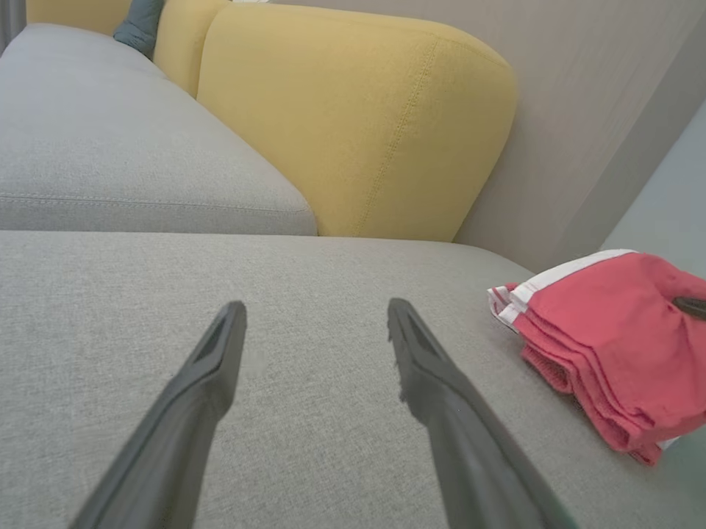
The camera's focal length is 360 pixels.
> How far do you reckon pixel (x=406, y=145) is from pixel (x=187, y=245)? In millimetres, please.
405 mm
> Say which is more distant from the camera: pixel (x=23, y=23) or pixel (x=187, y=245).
pixel (x=23, y=23)
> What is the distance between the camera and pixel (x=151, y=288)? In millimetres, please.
244 mm
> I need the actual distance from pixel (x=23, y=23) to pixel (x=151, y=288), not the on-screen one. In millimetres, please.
3515 mm
